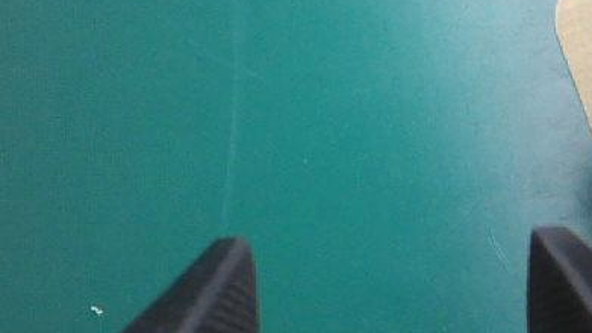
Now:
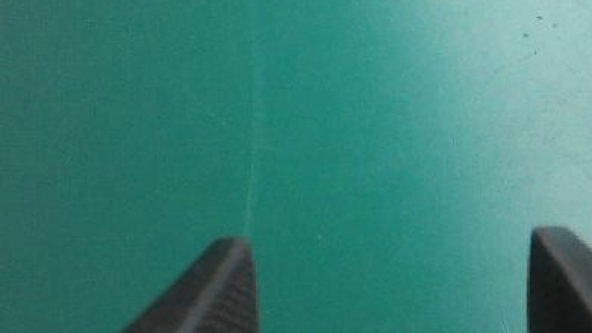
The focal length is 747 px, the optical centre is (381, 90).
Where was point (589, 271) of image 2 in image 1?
on the gripper
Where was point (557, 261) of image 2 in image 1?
on the gripper
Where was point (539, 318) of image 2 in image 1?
on the gripper
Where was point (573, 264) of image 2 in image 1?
on the gripper
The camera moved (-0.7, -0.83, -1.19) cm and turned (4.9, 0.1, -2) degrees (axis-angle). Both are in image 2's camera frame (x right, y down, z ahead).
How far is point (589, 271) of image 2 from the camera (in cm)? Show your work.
In image 1: it moves with the camera, so can't triangulate
Depth ≈ 9.9 cm
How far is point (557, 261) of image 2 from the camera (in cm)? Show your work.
In image 1: it moves with the camera, so can't triangulate
Depth ≈ 10.2 cm
